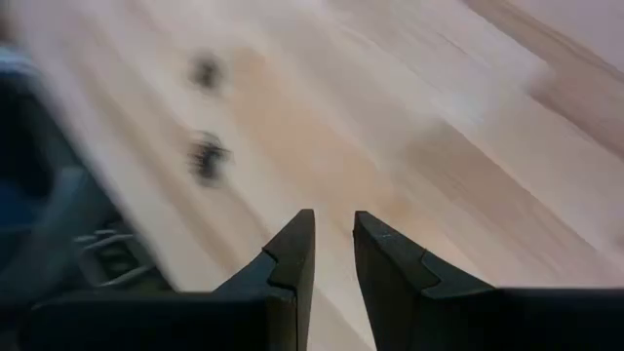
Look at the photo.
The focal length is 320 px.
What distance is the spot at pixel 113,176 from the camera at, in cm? 34.4 centimetres
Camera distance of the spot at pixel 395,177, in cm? 17.5 centimetres
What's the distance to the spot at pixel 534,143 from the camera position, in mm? 138 millimetres
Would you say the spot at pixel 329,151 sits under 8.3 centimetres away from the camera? no
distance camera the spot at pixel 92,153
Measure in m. 0.362 metres
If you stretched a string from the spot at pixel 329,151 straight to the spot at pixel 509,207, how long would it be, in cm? 9.9 centimetres
